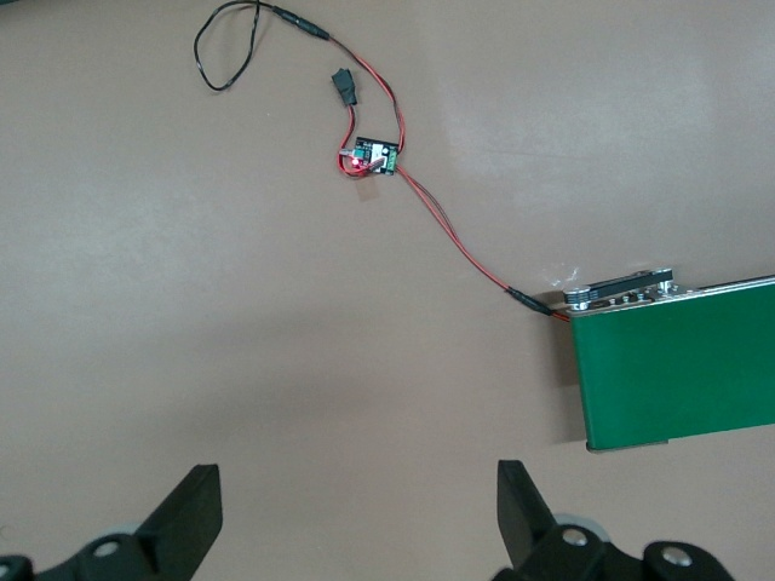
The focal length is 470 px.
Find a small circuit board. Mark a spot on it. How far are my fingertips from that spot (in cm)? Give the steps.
Where the fingertips would meet: pixel (361, 473), depth ≈ 16.4 cm
Small circuit board: pixel (369, 150), depth ≈ 52.7 cm
Ahead = object depth − fingertip depth = 52.7 − 16.4 = 36.3 cm
Right of the fingertips ≈ -1.4 cm
Down from the fingertips ≈ -22.5 cm
Total distance = √(ahead² + right² + down²) = √(36.3² + (-1.4)² + (-22.5)²) = 42.7 cm
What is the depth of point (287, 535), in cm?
61.9
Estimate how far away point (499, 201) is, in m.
0.535
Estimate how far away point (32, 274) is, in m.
0.586
